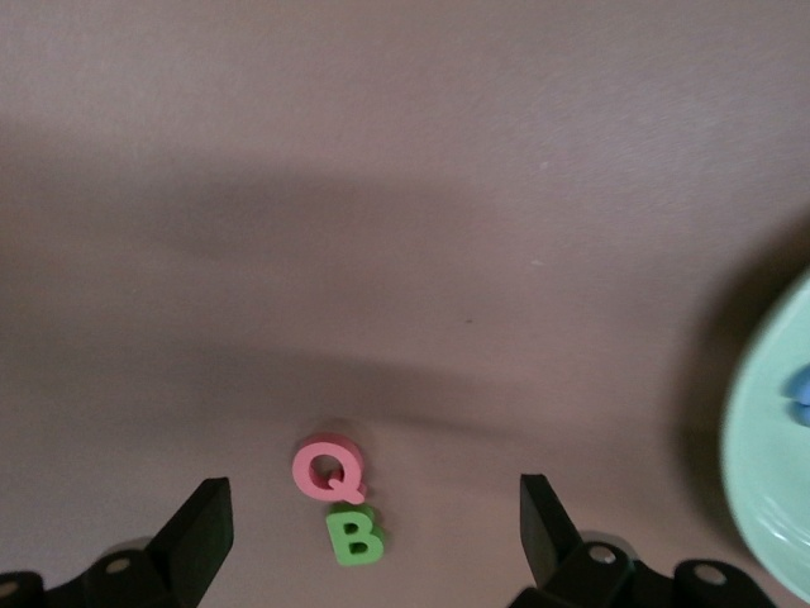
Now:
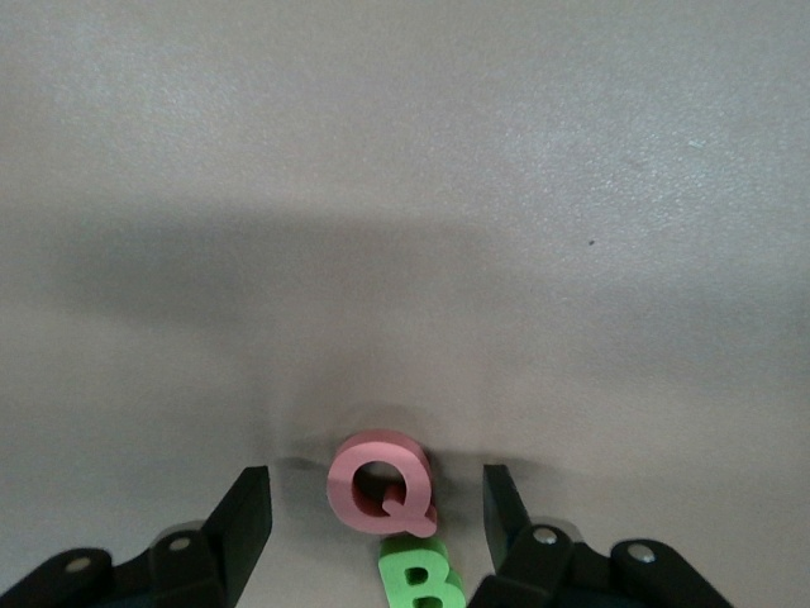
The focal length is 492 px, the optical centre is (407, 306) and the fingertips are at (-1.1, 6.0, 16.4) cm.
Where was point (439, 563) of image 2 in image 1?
[366, 521]
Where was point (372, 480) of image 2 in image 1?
[322, 464]
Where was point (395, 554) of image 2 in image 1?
[337, 513]
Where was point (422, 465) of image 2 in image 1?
[355, 458]
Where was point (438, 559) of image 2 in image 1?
[365, 518]
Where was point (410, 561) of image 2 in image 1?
[347, 519]
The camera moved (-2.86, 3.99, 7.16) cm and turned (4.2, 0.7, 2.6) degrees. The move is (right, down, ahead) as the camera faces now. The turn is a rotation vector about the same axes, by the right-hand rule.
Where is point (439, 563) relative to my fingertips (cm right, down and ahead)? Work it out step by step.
In image 1: (366, 521)
Lens distortion: small
With the camera's turn undone = (366, 521) rotated by (-4.2, -0.7, -2.6) degrees = (369, 568)
Parallax in x = 369 - 439 = -70 px
Pixels from centre = 369 - 407 = -38 px
Depth = (focal length * move right - pixels from centre * move ahead) / parallax = (492 * (-2.86) - (-38) * 7.16) / (-70) = (-1407.12 - (-272.08)) / (-70) = -1135.04 / (-70) = 16.2 cm
Right of the camera = (x - centre x) * depth / focal length = (439 - 407) * 16.2 / 492 = 1.1 cm
Down from the camera = (y - centre y) * depth / focal length = (563 - 306) * 16.2 / 492 = 8.5 cm
Offset = (right, down, depth) - fingertips = (1.1, 8.5, 16.2) - (-1.1, 6.0, 16.4) = (2.2, 2.5, -0.2) cm
Would closing now pinch that exact spot? no
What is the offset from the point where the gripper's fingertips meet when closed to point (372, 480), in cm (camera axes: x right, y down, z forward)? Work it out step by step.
In image 1: (322, 464)
Lens distortion: small
With the camera's turn undone = (322, 464) rotated by (-4.2, -0.7, -2.6) degrees = (322, 509)
Parallax in x = 322 - 372 = -50 px
Pixels from centre = 322 - 407 = -85 px
Depth = (focal length * move right - pixels from centre * move ahead) / parallax = (492 * (-2.86) - (-85) * 7.16) / (-50) = (-1407.12 - (-608.6)) / (-50) = -798.52 / (-50) = 16.0 cm
Right of the camera = (x - centre x) * depth / focal length = (372 - 407) * 16.0 / 492 = -1.1 cm
Down from the camera = (y - centre y) * depth / focal length = (480 - 306) * 16.0 / 492 = 5.7 cm
Offset = (right, down, depth) - fingertips = (-1.1, 5.7, 16.0) - (-1.1, 6.0, 16.4) = (0.0, -0.3, -0.4) cm
Would closing now pinch that exact spot? yes
